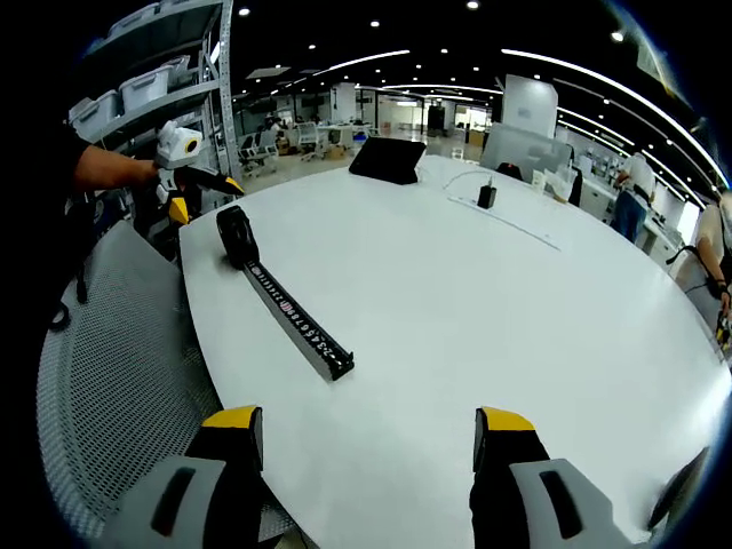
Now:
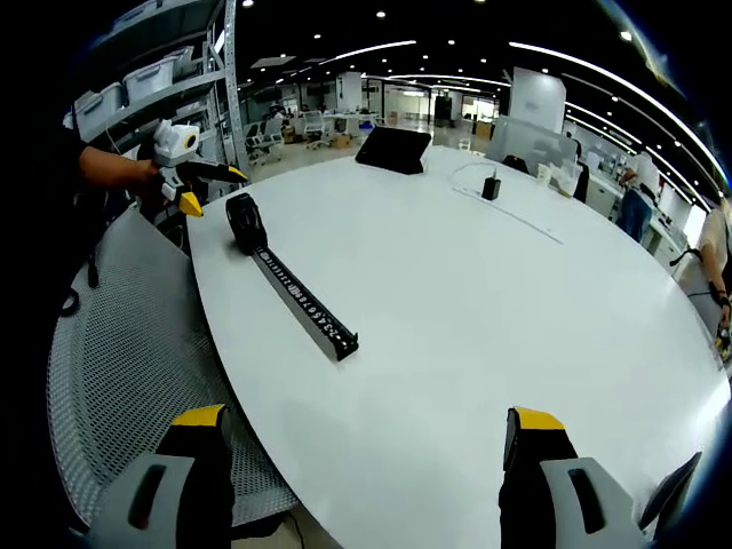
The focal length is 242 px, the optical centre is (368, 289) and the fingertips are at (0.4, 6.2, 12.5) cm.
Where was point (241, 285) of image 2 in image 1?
[232, 300]
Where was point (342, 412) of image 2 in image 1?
[337, 433]
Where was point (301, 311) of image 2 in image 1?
[293, 329]
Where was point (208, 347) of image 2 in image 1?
[199, 364]
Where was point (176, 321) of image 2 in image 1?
[166, 337]
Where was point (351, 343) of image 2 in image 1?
[347, 363]
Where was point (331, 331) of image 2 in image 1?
[325, 349]
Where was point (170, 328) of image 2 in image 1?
[160, 344]
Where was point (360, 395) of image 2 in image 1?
[356, 415]
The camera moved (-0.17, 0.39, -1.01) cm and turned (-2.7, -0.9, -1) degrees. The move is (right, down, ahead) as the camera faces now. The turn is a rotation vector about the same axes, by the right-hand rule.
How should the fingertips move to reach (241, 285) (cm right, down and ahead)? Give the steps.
In image 1: (232, 300)
Lens distortion: too large to triangulate
Estimated depth ≈ 28.8 cm
Right of the camera ≈ -16.7 cm
Down from the camera ≈ -0.6 cm
Offset = (right, down, depth) - fingertips = (-16.7, -0.6, 28.8) - (0.4, 6.2, 12.5) = (-17.1, -6.8, 16.3) cm
Between the fingers? no
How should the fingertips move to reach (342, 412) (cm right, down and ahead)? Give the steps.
In image 1: (337, 433)
Lens distortion: too large to triangulate
Estimated depth ≈ 18.0 cm
Right of the camera ≈ -2.1 cm
Down from the camera ≈ 10.1 cm
Offset = (right, down, depth) - fingertips = (-2.1, 10.1, 18.0) - (0.4, 6.2, 12.5) = (-2.5, 3.9, 5.5) cm
Between the fingers? no
